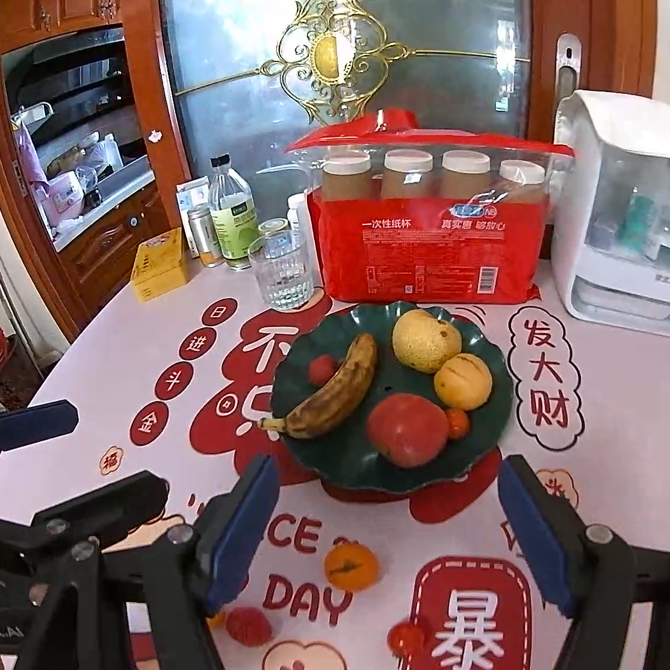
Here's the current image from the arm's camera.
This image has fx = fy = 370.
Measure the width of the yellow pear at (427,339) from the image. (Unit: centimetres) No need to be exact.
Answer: 7 centimetres.
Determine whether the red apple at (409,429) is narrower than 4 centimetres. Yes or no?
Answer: No.
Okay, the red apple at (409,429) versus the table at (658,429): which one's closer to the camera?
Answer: The red apple.
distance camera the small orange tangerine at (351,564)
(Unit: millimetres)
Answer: 230 millimetres.
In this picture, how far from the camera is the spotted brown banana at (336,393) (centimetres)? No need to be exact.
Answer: 33 centimetres.
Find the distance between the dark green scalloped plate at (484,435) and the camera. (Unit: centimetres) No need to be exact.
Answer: 32 centimetres.
